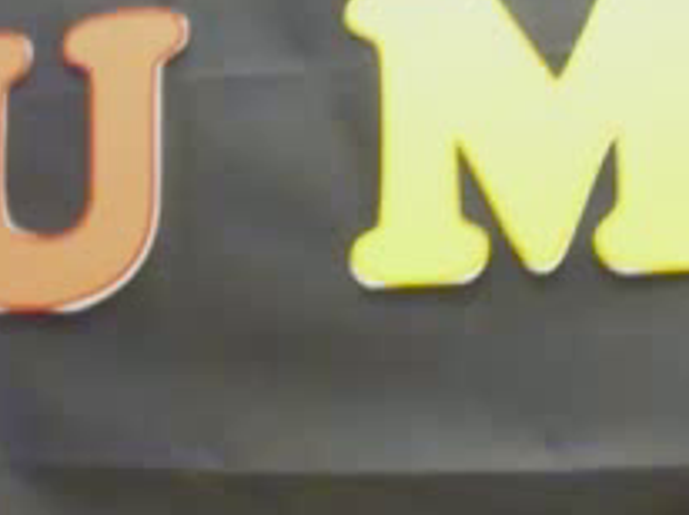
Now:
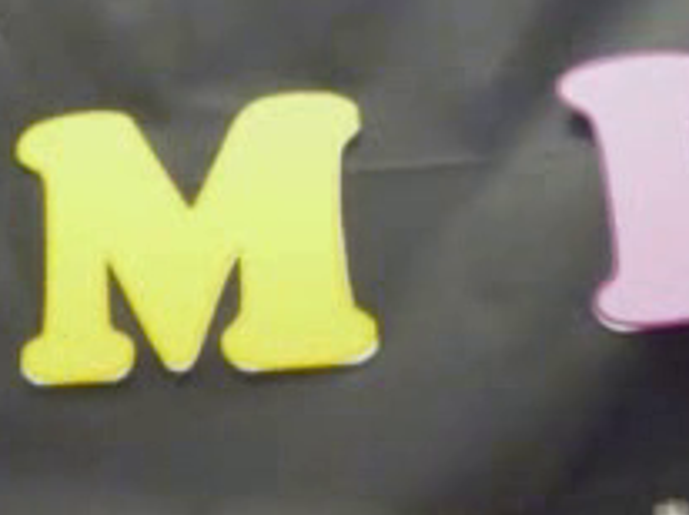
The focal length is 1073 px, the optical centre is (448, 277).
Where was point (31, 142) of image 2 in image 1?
[362, 5]
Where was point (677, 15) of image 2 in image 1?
out of view
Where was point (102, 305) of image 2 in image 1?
[450, 194]
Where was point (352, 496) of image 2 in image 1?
out of view
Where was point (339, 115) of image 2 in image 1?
out of view
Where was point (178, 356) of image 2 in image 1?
[542, 254]
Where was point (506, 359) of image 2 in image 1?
out of view
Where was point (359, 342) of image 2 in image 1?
out of view
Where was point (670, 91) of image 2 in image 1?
out of view
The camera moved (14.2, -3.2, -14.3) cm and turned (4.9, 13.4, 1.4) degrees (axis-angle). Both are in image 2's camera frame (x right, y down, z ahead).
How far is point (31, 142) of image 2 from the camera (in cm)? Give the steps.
In image 1: (362, 5)
Lens distortion: too large to triangulate
Depth by eye ≈ 105.0 cm
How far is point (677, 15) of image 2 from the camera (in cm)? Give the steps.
In image 1: out of view, so can't triangulate
Depth by eye ≈ 109.7 cm
